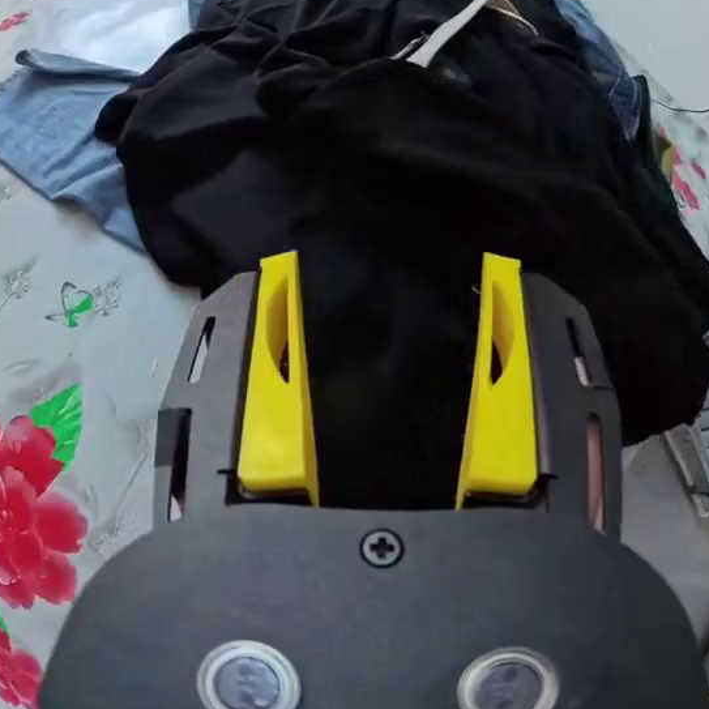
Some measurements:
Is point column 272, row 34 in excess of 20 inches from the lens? No
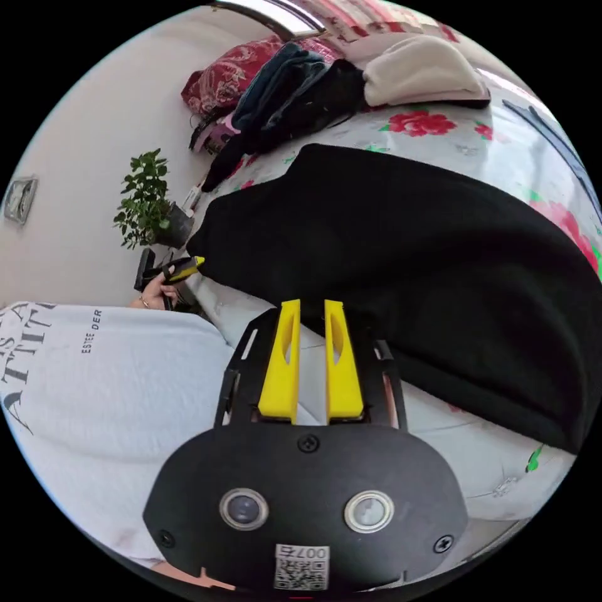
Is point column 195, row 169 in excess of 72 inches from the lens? No
